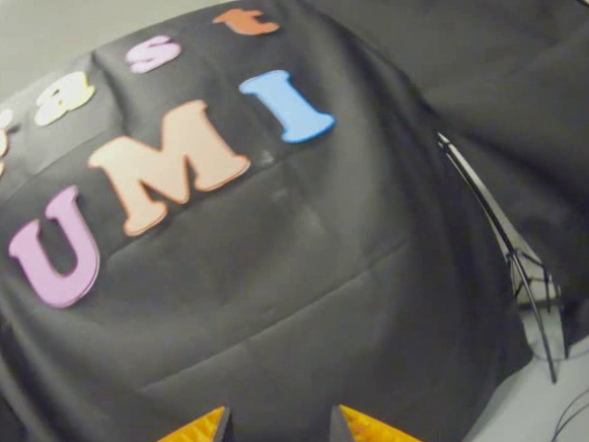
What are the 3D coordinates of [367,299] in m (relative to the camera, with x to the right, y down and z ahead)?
(0.179, 0.215, 0.757)

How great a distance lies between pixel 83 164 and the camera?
788 mm

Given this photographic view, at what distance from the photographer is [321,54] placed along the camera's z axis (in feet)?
3.276

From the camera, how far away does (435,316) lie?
2.559ft

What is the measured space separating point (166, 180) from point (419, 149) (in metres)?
0.740

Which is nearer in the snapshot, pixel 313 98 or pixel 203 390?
pixel 203 390

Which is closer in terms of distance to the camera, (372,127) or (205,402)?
(205,402)

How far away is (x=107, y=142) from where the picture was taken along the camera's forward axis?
2.661 ft

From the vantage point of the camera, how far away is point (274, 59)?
971 millimetres

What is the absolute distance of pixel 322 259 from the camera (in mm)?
776

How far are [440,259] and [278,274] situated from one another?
1.470 feet

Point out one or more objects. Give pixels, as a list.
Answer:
- thin metal stand (517,262)

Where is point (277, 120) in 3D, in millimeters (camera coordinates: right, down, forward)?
(-46, -327, 877)

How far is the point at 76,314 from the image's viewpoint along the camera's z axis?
0.680 metres

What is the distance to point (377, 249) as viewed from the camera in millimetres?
792

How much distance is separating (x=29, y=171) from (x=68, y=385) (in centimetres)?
75.4

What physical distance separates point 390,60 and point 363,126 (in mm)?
478
